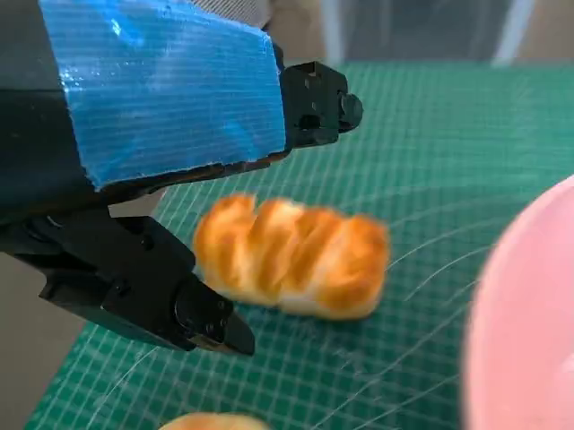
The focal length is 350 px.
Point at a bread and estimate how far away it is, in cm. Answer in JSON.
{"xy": [290, 255], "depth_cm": 17.9}
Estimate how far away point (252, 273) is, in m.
0.182
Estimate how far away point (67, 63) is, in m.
0.049
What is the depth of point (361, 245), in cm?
17.8
